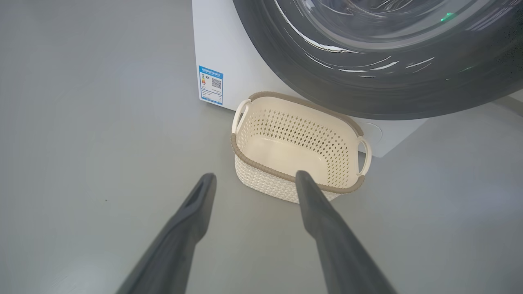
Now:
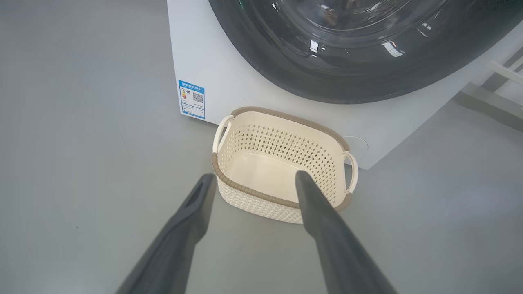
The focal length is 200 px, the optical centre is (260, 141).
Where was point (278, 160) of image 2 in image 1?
[292, 146]
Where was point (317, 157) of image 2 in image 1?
[330, 143]
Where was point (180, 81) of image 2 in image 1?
[201, 67]
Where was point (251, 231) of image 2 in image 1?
[265, 210]
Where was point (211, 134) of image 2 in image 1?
[228, 120]
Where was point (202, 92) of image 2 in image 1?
[220, 78]
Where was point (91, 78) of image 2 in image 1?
[115, 65]
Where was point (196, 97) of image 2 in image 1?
[215, 83]
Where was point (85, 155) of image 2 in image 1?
[112, 136]
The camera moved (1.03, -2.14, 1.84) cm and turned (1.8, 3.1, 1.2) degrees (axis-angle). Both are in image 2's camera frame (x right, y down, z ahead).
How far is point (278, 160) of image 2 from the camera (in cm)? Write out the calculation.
In image 1: (292, 146)
Lens distortion: small
Corrected for the turn = (292, 146) rotated by (-1.8, -3.1, -1.2) degrees = (281, 152)
Shift in y = 152 - 160 = -8 px, too small to triangulate
Depth by eye ~ 53.6 cm
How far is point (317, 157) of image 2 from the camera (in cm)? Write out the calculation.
In image 1: (330, 143)
Lens distortion: small
Corrected for the turn = (330, 143) rotated by (-1.8, -3.1, -1.2) degrees = (318, 148)
Shift in y = 148 - 157 = -9 px, too small to triangulate
Depth by eye ~ 50.2 cm
